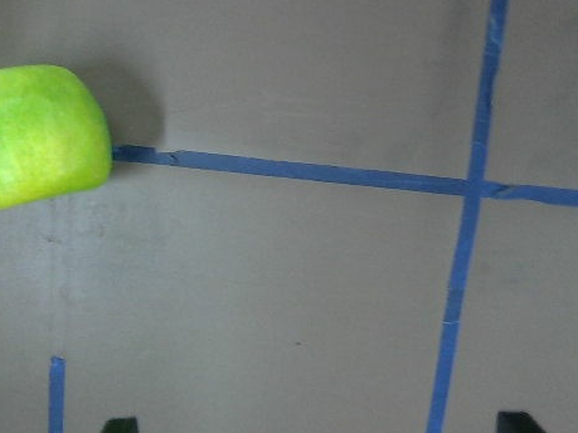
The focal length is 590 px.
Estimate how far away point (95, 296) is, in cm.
37.0
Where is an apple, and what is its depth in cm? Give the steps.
Pixel: (29, 130)
Edge pixels: (13, 67), (43, 198)
Apparent size = √((43 − 13)² + (198 − 67)²) = 134 px
Real size ≈ 6.8 cm
Distance from the camera = focal length × real size ÷ apparent size = 590 × 6.8 ÷ 134 = 29.9 cm
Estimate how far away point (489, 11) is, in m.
0.328
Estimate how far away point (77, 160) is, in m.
0.298
